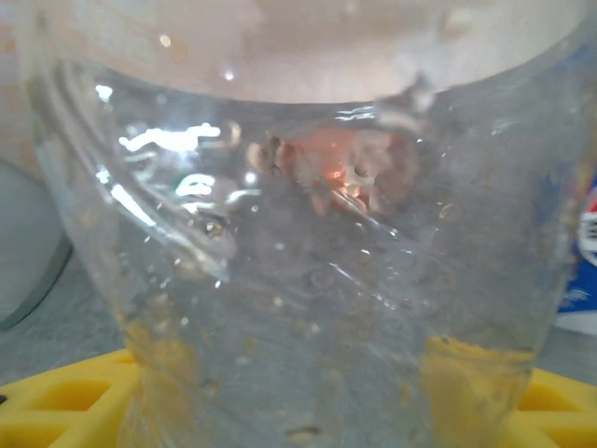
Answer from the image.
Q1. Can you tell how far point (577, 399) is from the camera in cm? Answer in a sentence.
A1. Relative to the camera, point (577, 399) sits at a depth of 6.3 cm.

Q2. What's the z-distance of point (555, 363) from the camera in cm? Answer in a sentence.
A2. In camera coordinates, point (555, 363) has a depth of 19.4 cm.

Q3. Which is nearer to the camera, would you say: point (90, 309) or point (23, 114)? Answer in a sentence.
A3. When point (90, 309) and point (23, 114) are compared by distance to the camera, the closer is point (90, 309).

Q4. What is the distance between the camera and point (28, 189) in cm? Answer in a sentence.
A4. The depth of point (28, 189) is 48.1 cm.

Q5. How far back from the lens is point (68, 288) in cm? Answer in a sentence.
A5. Point (68, 288) lies at roughly 45.9 cm from the camera.

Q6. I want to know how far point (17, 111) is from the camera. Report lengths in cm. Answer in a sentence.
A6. Point (17, 111) is at a depth of 62.9 cm.

